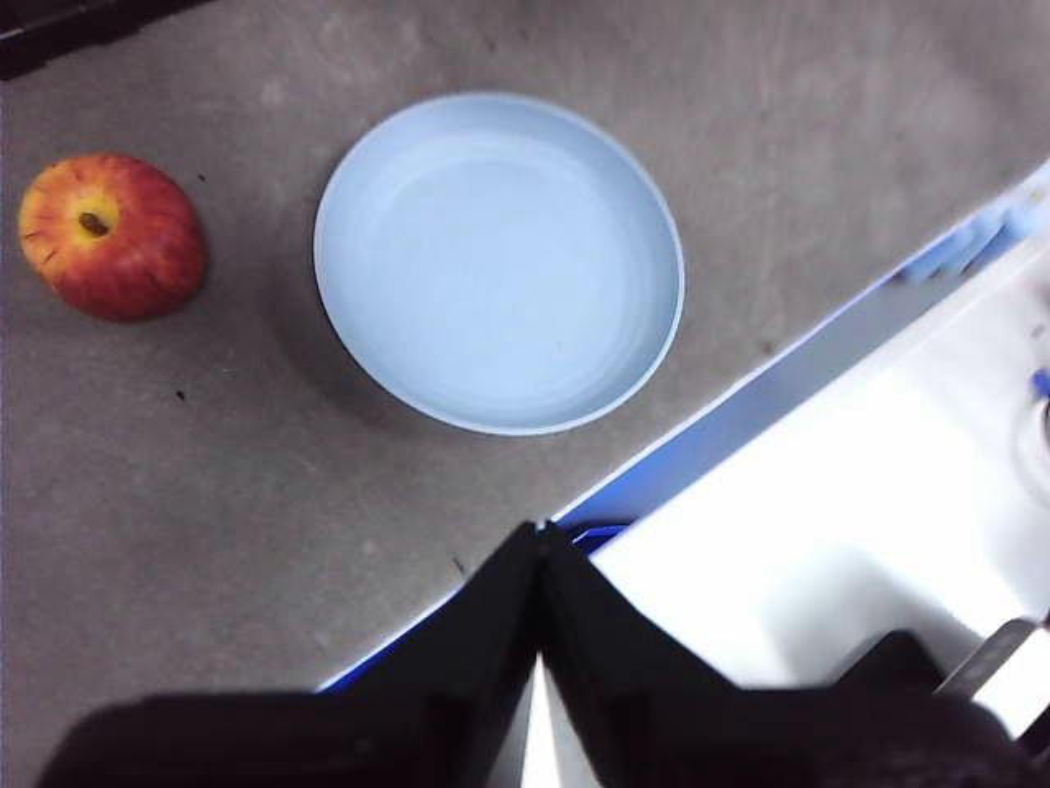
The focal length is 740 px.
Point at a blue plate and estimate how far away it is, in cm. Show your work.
Position in the image: (501, 271)
Opposite edges: (315, 264), (681, 264)
Span in pixels = 681 - 315 = 366 px
Physical span ~ 19.6 cm
Depth = focal length * physical span / span in pixels = 740 * 19.6 / 366 = 39.6 cm
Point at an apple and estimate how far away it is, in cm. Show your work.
Position in the image: (107, 225)
Opposite edges: (94, 154), (127, 318)
Span in pixels = sqrt((127 - 94)**2 + (318 - 154)**2) = 167 px
Physical span ~ 7.1 cm
Depth = focal length * physical span / span in pixels = 740 * 7.1 / 167 = 31.5 cm
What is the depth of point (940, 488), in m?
0.485
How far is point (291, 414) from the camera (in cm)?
37.0
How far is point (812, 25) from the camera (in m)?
0.524
